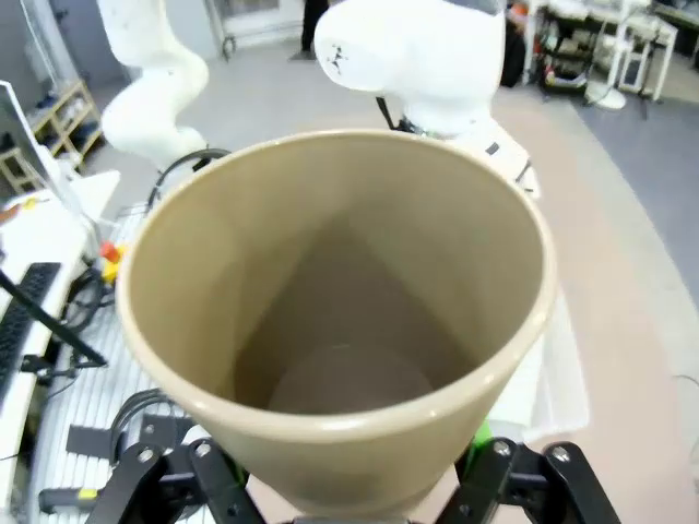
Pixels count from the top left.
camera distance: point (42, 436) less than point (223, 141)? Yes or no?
yes

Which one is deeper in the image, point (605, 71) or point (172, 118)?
point (605, 71)

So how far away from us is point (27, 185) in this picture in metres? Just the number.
2.13

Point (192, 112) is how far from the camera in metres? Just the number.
2.76

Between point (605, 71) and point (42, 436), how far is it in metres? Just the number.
3.77

